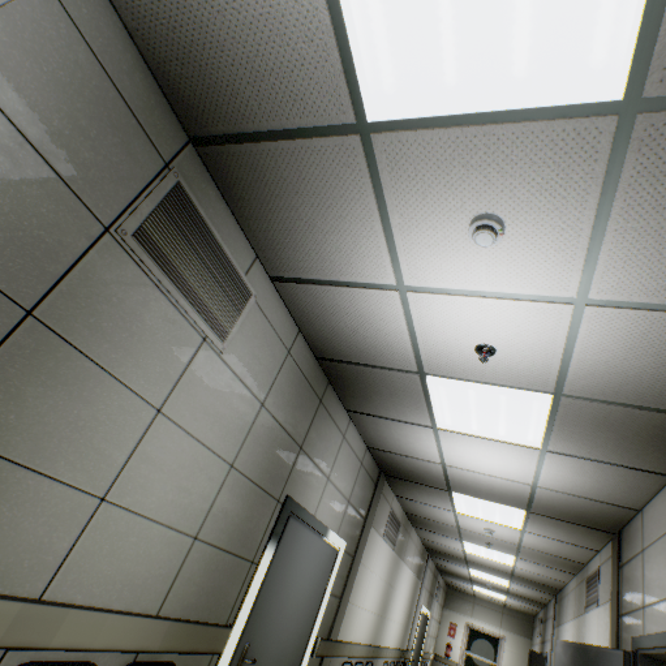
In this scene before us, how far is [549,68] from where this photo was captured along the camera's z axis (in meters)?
1.43

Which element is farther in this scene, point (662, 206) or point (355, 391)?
point (355, 391)

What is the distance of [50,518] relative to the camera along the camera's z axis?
1841 mm

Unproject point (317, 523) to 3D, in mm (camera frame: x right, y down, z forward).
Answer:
(-148, 1942, 4155)

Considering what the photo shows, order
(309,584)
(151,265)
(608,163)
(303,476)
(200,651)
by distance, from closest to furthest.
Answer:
(608,163) < (151,265) < (200,651) < (303,476) < (309,584)

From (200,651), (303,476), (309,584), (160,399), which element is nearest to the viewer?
(160,399)

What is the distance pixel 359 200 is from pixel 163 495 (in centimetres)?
195

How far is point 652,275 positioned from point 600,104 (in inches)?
34.4

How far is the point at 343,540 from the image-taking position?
4.85m

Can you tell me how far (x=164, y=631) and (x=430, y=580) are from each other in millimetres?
10822

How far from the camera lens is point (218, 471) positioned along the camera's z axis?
2776 mm

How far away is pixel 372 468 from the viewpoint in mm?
5567

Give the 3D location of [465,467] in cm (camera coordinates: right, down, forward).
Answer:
(153, 155, 460)

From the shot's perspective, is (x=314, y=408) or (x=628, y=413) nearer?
(x=628, y=413)

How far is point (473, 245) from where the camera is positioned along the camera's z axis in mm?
2128

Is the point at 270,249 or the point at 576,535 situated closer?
the point at 270,249

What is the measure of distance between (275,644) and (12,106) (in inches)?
166

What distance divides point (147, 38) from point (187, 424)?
1897mm

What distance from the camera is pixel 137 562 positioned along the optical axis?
227 centimetres

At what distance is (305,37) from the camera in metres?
1.67

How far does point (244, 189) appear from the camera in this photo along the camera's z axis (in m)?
2.43

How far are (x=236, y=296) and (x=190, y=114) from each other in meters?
1.02

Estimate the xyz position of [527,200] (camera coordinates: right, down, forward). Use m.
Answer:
(0.86, -0.58, 1.82)
